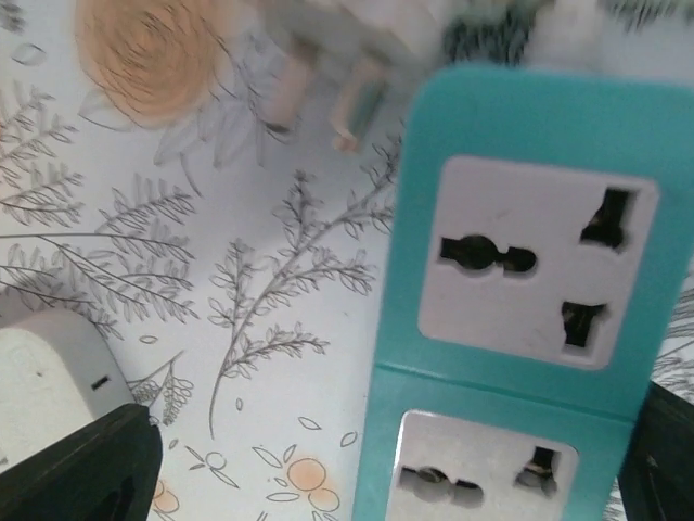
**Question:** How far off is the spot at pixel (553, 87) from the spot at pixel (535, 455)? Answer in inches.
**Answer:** 2.7 in

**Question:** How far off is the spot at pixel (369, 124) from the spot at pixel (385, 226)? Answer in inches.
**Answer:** 1.0 in

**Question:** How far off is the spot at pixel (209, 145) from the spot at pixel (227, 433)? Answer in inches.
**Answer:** 3.4 in

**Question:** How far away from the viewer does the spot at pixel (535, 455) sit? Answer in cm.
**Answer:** 9.0 cm

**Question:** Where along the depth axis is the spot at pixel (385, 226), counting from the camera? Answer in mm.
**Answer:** 117 mm

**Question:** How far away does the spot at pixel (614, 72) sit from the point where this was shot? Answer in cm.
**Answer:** 9.7 cm

